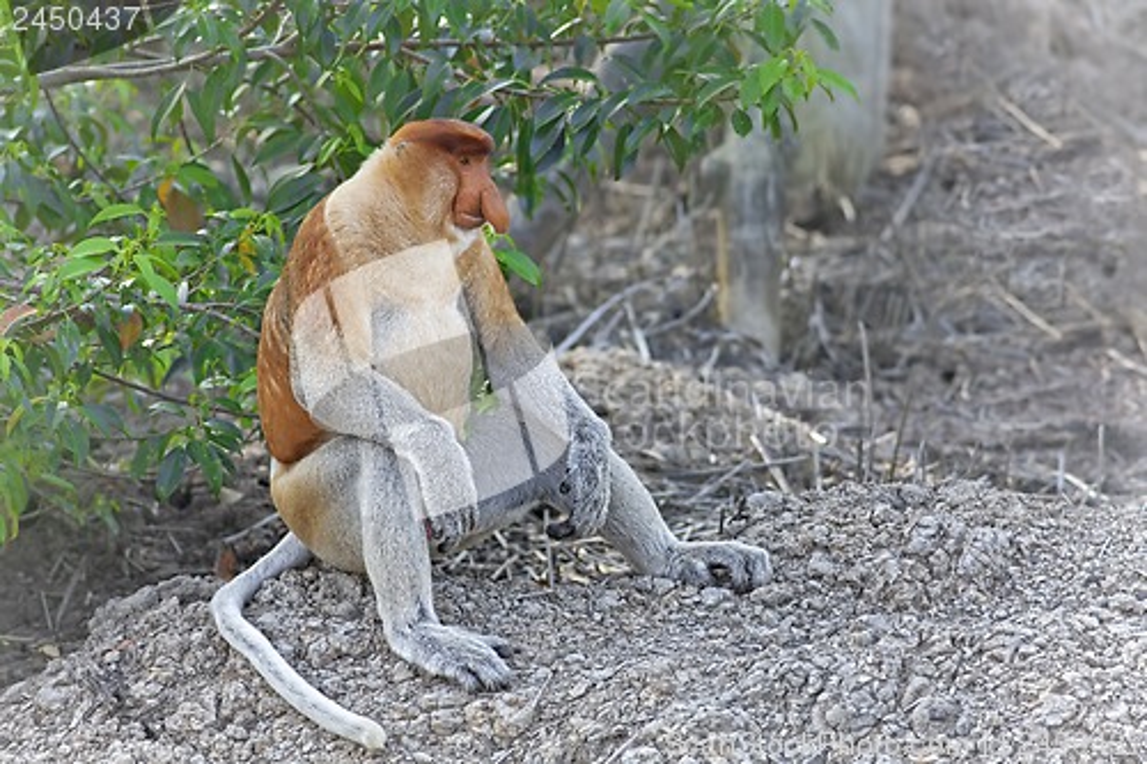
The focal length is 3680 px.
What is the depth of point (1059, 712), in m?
8.398
